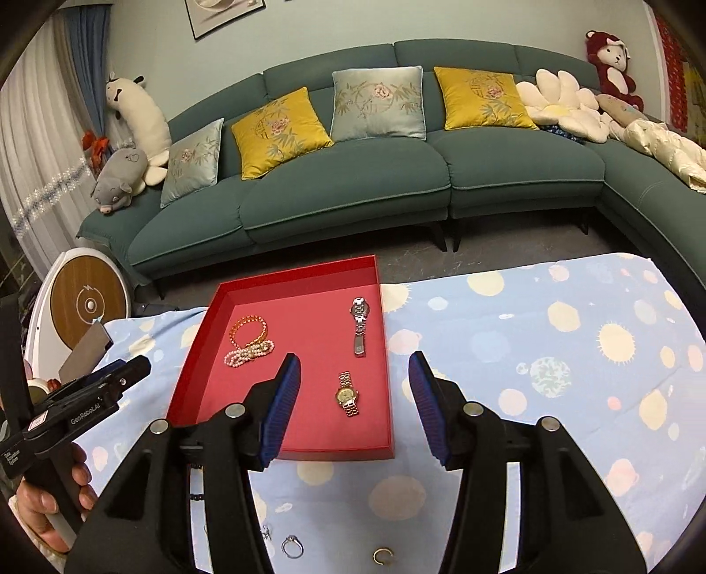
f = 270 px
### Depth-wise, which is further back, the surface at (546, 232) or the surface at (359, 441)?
The surface at (546, 232).

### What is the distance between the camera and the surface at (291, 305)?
Approximately 15.1 inches.

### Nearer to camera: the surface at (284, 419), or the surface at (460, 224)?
The surface at (284, 419).

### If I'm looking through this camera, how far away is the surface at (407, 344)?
Approximately 11.6 inches.

